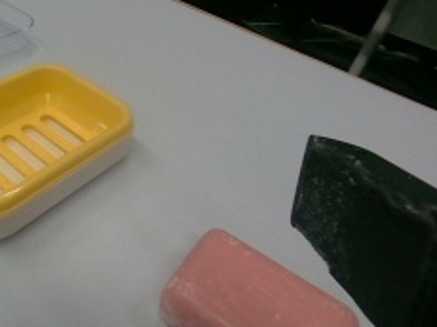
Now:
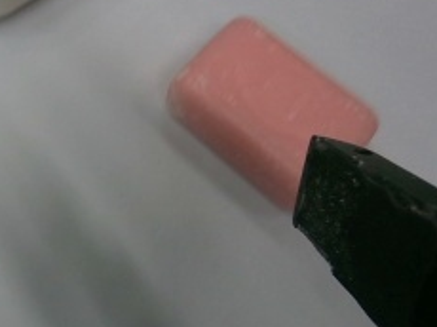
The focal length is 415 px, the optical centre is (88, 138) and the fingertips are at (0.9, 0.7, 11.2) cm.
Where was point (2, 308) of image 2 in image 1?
out of view
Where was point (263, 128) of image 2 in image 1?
out of view
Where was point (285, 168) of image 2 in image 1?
out of view
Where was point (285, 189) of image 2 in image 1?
out of view
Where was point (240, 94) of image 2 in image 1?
[227, 298]
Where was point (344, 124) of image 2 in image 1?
[328, 322]
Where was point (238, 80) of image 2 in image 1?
[223, 285]
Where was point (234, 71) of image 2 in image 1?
[218, 277]
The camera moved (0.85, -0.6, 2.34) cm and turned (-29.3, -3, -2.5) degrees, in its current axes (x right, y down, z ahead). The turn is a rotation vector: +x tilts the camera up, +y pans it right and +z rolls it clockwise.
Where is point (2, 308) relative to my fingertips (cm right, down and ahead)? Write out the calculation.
Same point in image 1: out of view, so can't triangulate
Depth by eye: about 16.5 cm
Right of the camera = (x - centre x) * depth / focal length = (2 - 88) * 16.5 / 415 = -3.4 cm
Down from the camera = (y - centre y) * depth / focal length = (308 - 138) * 16.5 / 415 = 6.8 cm
Offset = (right, down, depth) - fingertips = (-3.4, 6.8, 16.5) - (0.9, 0.7, 11.2) = (-4.3, 6.1, 5.3) cm
Between the fingers? no
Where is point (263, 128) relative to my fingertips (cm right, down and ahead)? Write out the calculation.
Same point in image 1: out of view, so can't triangulate
Depth by eye: about 16.4 cm
Right of the camera = (x - centre x) * depth / focal length = (263 - 88) * 16.4 / 415 = 6.9 cm
Down from the camera = (y - centre y) * depth / focal length = (128 - 138) * 16.4 / 415 = -0.4 cm
Offset = (right, down, depth) - fingertips = (6.9, -0.4, 16.4) - (0.9, 0.7, 11.2) = (6.0, -1.1, 5.2) cm
Between the fingers? no
